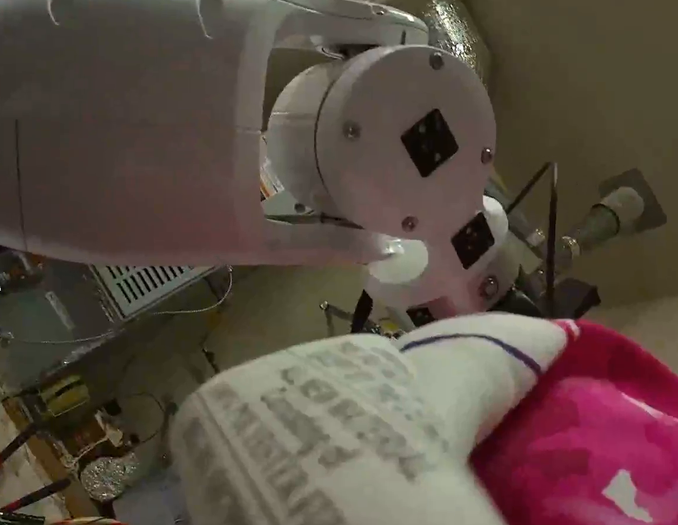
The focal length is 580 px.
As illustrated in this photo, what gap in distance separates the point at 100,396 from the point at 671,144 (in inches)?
100.60

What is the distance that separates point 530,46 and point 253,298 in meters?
1.74

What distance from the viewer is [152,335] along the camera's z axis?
2.42m

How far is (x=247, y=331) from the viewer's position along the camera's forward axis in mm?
2630

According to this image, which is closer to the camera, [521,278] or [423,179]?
[423,179]

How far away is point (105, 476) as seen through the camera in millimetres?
1988

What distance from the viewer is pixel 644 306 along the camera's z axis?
277.0cm

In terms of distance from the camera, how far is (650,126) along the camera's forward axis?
7.747ft

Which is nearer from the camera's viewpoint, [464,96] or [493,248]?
[464,96]

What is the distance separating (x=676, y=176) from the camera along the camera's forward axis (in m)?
2.37

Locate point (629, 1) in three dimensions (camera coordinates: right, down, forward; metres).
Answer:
(1.133, -1.033, 2.175)

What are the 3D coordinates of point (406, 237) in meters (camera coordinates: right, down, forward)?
(0.028, -0.011, 0.236)

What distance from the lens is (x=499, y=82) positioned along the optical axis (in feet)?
9.59

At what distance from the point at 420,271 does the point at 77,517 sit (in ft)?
5.93

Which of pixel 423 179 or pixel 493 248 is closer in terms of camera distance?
pixel 423 179

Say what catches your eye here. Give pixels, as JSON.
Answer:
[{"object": "white care tag", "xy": [314, 486]}]

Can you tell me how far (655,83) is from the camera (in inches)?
88.72

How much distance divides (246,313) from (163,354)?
1.419ft
